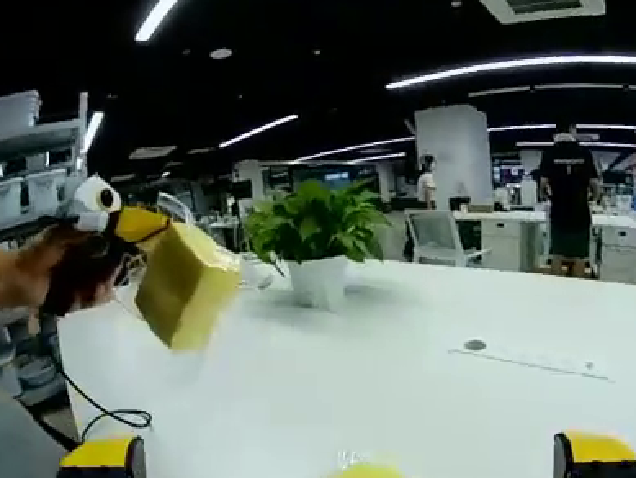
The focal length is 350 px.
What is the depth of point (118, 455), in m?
0.079
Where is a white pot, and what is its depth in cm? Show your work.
Location: (319, 282)
Edges: (293, 284), (344, 284)
Size in pixels = 344 - 293 = 51 px
Real size ≈ 12.9 cm
Distance = focal length · real size / size in pixels = 350 · 12.9 / 51 = 88.5 cm
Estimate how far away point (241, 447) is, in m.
0.377
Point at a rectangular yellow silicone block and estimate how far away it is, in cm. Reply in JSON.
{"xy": [192, 277], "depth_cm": 22.1}
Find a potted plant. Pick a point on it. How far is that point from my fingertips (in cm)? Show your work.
Where the fingertips would meet: pixel (378, 430), depth ≈ 12.8 cm
Potted plant: pixel (316, 228), depth ≈ 78.7 cm
Forward = object depth - fingertip depth = 78.7 - 12.8 = 65.9 cm
Right of the fingertips ≈ -9.0 cm
Down from the fingertips ≈ -19.8 cm
Total distance = √(forward² + right² + down²) = √(65.9² + (-9.0)² + (-19.8)²) = 69.4 cm
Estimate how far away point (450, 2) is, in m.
2.150
